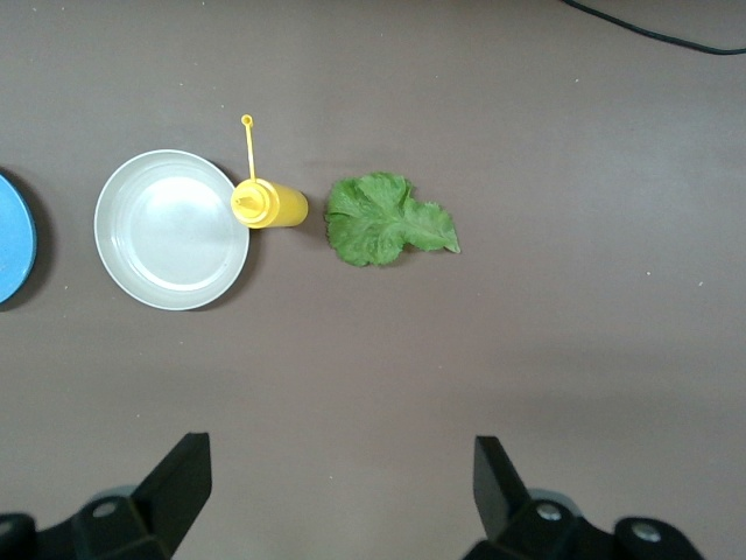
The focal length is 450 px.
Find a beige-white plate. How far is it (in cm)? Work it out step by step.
Pixel: (174, 230)
Edge pixels: (144, 153), (195, 308)
Span in the image = sqrt((195 - 144)**2 + (308 - 153)**2) = 163 px
True span ~ 20.0 cm
Depth = focal length * true span / span in the image = 450 * 20.0 / 163 = 55.2 cm
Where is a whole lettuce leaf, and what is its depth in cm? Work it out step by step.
Pixel: (385, 219)
Edge pixels: (327, 228), (441, 208)
Span in the image = sqrt((441 - 327)**2 + (228 - 208)**2) = 116 px
True span ~ 14.4 cm
Depth = focal length * true span / span in the image = 450 * 14.4 / 116 = 55.9 cm
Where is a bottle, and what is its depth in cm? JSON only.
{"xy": [272, 205], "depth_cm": 43.1}
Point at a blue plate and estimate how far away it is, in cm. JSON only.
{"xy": [14, 240], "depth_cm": 58.3}
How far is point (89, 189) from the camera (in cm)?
58.4
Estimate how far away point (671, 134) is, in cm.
53.6
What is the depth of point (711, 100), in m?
0.53
